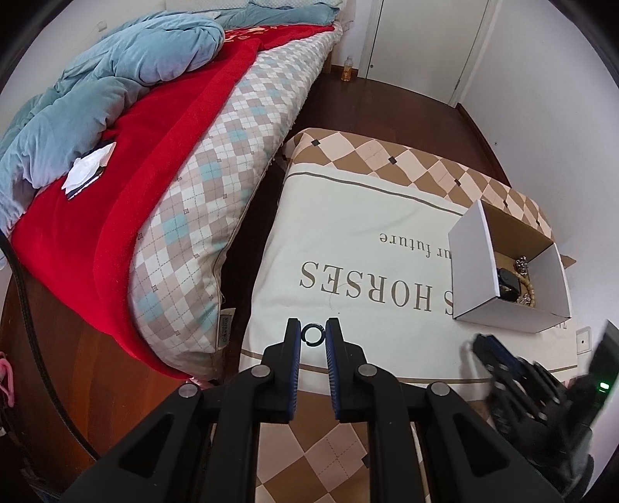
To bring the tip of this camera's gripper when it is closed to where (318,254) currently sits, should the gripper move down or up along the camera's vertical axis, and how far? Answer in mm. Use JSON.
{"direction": "up", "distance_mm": 43}

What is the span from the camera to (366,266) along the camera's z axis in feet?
0.794

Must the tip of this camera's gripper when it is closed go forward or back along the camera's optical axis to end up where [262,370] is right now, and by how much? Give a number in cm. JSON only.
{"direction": "back", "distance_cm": 5.6}

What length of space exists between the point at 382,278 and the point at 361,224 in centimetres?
6.8

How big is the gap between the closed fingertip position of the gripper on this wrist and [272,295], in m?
0.096

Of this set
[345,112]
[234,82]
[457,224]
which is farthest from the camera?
[345,112]

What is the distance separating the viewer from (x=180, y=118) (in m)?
0.266

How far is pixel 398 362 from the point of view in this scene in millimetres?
199

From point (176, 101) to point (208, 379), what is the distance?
484 mm

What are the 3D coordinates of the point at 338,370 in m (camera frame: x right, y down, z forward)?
(0.010, 0.039, 0.078)

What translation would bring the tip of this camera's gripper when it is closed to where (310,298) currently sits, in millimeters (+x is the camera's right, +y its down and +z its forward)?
(-1, -1, 91)

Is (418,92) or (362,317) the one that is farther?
(418,92)

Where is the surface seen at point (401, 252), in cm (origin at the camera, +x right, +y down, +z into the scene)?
(10.1, -1.1, 25.3)

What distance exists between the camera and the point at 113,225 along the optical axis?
0.178 meters

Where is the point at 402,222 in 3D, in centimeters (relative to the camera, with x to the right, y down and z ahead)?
(11.2, -4.9, 27.2)

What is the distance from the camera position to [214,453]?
1.53 inches

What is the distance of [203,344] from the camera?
240mm

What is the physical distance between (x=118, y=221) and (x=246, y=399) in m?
0.231

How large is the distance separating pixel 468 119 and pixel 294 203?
204.9cm

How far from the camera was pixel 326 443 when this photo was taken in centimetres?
16.2

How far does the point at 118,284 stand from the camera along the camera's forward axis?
0.573 ft

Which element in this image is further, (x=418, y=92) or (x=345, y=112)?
(x=418, y=92)

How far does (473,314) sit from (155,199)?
359mm

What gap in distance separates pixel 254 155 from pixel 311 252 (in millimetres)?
188

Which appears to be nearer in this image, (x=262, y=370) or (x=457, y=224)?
(x=262, y=370)

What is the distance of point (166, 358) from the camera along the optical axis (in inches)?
9.69

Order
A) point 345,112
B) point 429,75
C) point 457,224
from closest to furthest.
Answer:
point 457,224
point 345,112
point 429,75
